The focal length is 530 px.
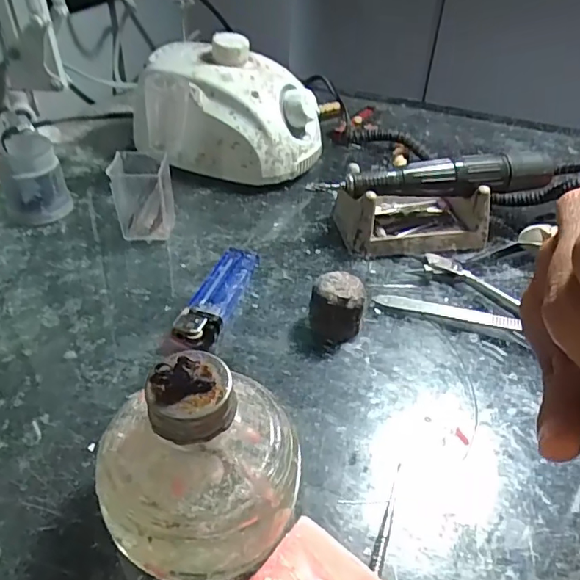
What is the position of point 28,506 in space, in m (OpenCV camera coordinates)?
(-0.109, 0.090, 0.220)

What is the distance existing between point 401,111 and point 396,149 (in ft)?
0.40

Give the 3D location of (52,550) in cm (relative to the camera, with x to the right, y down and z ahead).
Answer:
(-9.3, 10.2, 20.6)

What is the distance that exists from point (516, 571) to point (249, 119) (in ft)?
1.08

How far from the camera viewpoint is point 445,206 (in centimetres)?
39.9

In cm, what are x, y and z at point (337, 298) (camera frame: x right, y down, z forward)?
(2.6, 0.5, 28.5)

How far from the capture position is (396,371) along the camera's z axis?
0.28m

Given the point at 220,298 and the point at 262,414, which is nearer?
the point at 262,414

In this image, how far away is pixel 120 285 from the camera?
0.33 m

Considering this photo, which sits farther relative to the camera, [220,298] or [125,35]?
[125,35]

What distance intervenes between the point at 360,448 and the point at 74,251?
0.23m

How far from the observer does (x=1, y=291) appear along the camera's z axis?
32.0 centimetres

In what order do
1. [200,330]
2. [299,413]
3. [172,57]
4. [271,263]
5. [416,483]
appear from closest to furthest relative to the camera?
[416,483] → [299,413] → [200,330] → [271,263] → [172,57]

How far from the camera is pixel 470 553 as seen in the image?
0.21 meters

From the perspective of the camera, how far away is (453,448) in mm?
246

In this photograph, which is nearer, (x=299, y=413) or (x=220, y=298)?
(x=299, y=413)

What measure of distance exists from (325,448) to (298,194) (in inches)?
9.42

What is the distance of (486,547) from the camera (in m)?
0.21

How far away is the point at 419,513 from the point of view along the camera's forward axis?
223mm

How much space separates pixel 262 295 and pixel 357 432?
110 mm

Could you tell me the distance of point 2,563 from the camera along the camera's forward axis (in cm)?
20.2

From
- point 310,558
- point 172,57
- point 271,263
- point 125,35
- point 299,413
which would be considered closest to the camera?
point 310,558

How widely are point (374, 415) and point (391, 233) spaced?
0.493 ft
